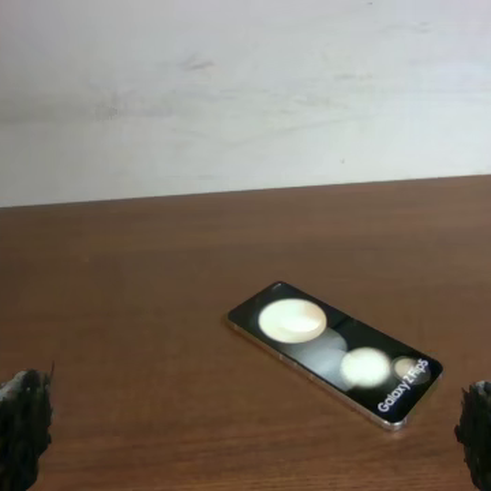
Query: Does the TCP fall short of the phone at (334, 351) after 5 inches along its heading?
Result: Yes
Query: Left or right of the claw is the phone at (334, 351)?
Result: right
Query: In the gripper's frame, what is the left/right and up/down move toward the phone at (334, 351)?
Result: Right: 2.1 inches, then down: 5.8 inches
